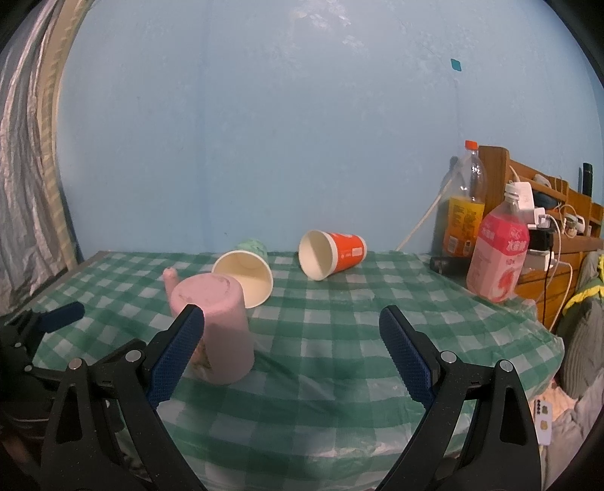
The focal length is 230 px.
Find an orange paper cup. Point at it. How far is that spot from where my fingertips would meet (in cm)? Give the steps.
Where the fingertips would meet: at (295, 309), depth: about 12.9 cm
Orange paper cup: at (324, 253), depth: about 40.3 cm
Forward = object depth - fingertip depth = 40.3 - 12.9 = 27.4 cm
Right of the fingertips: about 5.2 cm
Down from the fingertips: about -2.2 cm
Straight-line distance = sqrt(forward^2 + right^2 + down^2) = sqrt(27.4^2 + 5.2^2 + (-2.2)^2) = 28.0 cm
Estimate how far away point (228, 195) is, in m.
0.453
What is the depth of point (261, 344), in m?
0.251
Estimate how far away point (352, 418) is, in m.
0.156
